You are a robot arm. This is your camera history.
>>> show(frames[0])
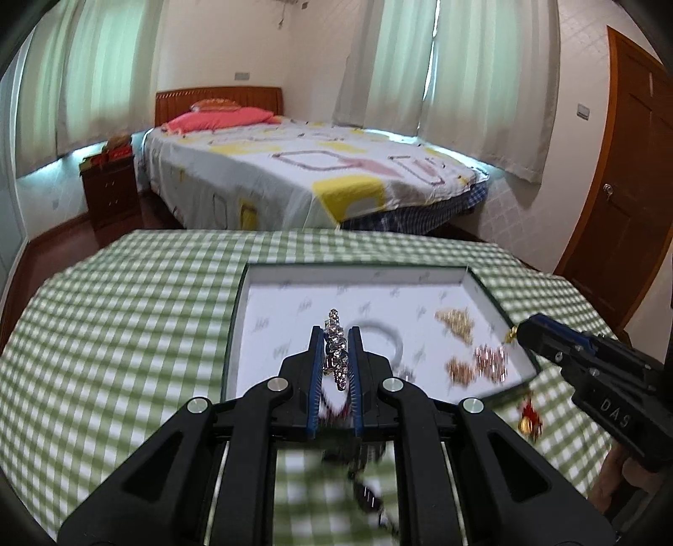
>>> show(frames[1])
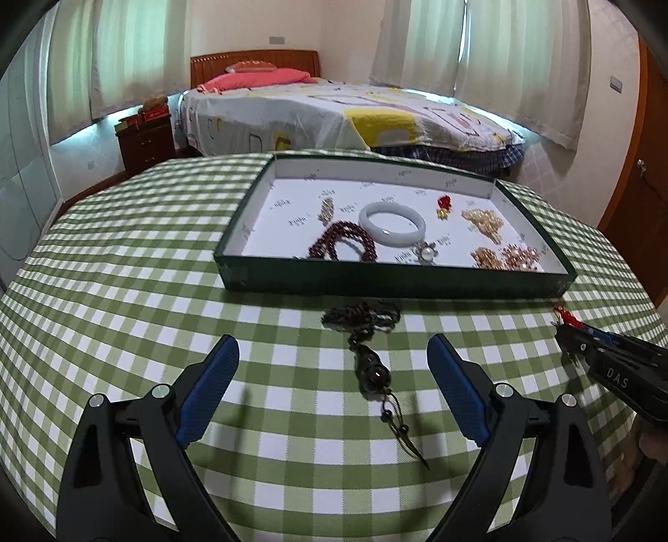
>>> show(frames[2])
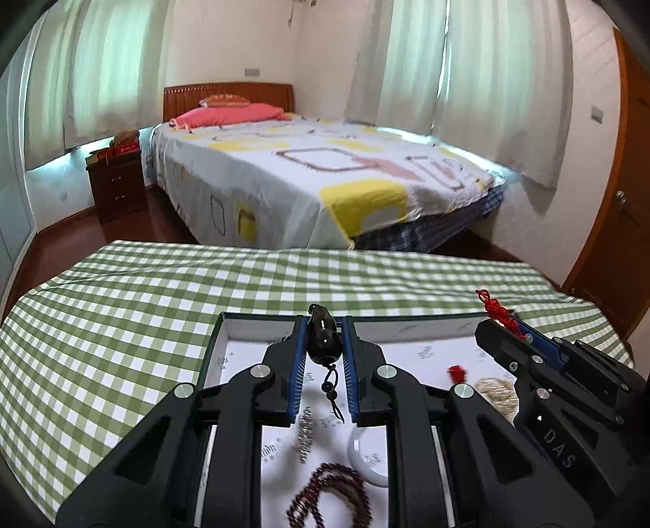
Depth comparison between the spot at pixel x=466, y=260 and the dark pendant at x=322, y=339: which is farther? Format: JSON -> {"estimate": "spot at pixel x=466, y=260"}
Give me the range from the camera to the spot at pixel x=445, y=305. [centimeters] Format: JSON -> {"estimate_cm": 27.7}
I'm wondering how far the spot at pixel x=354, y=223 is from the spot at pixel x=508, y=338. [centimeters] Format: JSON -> {"estimate_cm": 33.4}
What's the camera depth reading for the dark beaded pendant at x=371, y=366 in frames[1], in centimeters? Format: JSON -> {"estimate_cm": 13.5}
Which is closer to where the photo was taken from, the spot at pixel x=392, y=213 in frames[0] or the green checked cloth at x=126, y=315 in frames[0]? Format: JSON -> {"estimate": "green checked cloth at x=126, y=315 in frames[0]"}
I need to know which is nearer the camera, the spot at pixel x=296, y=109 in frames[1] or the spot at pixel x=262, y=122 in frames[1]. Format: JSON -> {"estimate": "spot at pixel x=296, y=109 in frames[1]"}
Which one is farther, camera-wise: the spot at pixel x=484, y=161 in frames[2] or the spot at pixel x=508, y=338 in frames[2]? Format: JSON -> {"estimate": "spot at pixel x=484, y=161 in frames[2]"}
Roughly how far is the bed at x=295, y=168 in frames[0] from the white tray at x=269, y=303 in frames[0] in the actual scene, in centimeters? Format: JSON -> {"estimate_cm": 39.8}
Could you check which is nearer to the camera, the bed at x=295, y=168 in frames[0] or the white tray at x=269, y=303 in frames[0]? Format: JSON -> {"estimate": "white tray"}
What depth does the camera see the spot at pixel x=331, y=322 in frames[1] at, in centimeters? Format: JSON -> {"estimate_cm": 16.6}
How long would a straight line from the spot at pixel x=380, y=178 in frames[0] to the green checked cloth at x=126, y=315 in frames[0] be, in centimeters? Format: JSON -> {"estimate_cm": 60.1}
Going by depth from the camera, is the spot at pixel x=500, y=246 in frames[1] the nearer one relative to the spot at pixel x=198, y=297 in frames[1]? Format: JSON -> {"estimate": false}
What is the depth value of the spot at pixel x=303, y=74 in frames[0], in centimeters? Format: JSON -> {"estimate_cm": 204.8}
